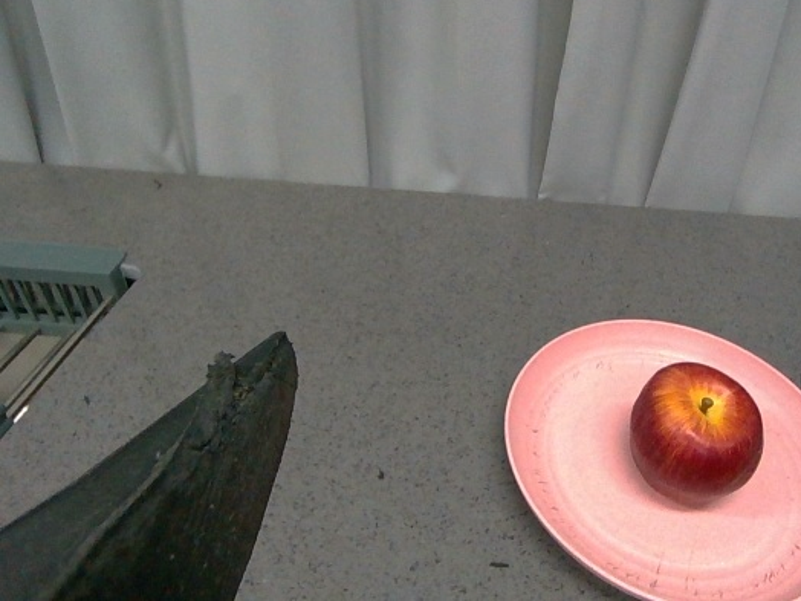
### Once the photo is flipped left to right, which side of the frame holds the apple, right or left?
left

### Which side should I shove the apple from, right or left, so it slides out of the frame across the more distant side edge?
right

